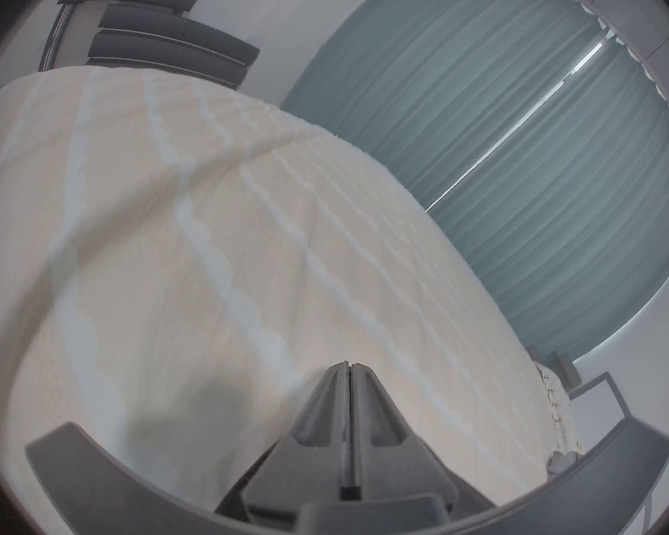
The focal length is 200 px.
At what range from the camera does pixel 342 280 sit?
0.550ft

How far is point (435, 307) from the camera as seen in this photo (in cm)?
25.9

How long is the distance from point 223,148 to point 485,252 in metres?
1.455

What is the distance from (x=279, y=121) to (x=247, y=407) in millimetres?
432

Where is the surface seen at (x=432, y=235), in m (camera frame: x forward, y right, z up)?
(0.587, 0.307, 0.100)

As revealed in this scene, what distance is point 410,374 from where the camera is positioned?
0.145 meters

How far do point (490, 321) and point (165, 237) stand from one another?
2.312ft

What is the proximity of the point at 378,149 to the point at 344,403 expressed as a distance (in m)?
1.588

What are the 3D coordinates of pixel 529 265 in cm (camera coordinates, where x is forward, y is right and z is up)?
(97.0, 126.1, 1.0)

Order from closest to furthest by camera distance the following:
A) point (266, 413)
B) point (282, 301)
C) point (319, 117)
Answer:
point (266, 413)
point (282, 301)
point (319, 117)

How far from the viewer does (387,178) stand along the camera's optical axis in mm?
719

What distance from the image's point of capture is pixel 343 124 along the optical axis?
1.405 metres

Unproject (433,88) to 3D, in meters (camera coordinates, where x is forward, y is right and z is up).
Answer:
(0.973, 0.648, 1.214)

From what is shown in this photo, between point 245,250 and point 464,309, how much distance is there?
40.3cm

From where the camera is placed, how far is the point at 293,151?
27.7 cm

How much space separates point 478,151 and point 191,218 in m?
1.483

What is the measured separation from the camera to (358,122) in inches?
52.56

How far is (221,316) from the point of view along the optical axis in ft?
0.297

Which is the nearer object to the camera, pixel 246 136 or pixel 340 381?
pixel 340 381

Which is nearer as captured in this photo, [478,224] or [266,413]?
[266,413]

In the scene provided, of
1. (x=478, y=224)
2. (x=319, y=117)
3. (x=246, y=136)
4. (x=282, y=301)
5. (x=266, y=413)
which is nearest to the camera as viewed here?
(x=266, y=413)

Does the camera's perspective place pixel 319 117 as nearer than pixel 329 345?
No

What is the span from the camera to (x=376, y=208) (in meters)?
0.363
